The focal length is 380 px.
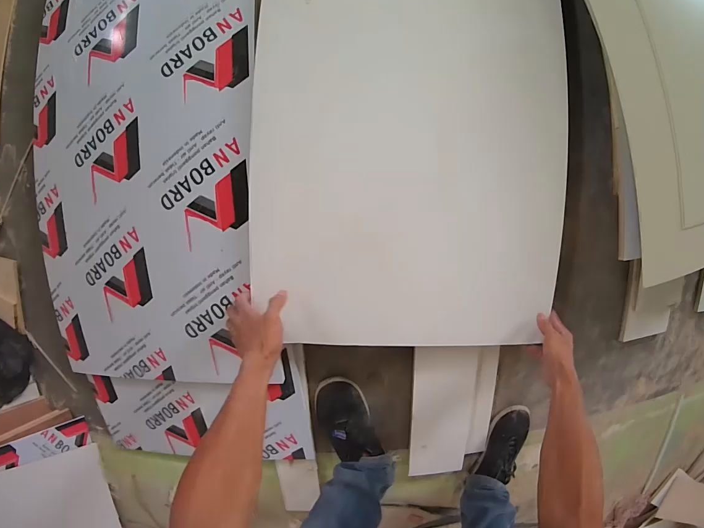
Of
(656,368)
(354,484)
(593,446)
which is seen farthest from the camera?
(656,368)

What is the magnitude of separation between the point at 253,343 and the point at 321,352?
0.230 m

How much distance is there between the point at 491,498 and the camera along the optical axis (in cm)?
63.9

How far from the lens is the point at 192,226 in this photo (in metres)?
0.598

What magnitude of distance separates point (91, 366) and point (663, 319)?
131.2cm

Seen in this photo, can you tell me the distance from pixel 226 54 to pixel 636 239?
2.460 feet

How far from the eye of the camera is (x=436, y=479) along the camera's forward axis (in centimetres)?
77.3

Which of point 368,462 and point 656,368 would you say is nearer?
point 368,462

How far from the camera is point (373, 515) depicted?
22.21 inches

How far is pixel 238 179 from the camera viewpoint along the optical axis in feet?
1.909

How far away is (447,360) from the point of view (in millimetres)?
680

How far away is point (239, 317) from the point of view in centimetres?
54.7

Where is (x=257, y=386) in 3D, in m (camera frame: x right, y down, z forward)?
(-0.120, 0.153, 0.455)

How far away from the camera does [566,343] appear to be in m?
0.530

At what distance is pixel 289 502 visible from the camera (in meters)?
0.758

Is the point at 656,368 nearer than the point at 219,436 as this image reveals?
No

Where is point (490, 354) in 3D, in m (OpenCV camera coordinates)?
(0.265, 0.173, 0.686)

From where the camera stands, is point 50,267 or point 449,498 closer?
point 50,267

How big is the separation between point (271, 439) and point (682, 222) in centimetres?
88.9

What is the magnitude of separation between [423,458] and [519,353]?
0.974 feet

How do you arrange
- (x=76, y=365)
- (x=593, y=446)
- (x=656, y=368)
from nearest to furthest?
(x=593, y=446)
(x=76, y=365)
(x=656, y=368)

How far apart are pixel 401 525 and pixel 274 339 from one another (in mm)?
682

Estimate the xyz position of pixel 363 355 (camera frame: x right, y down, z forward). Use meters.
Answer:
(0.022, 0.171, 0.704)
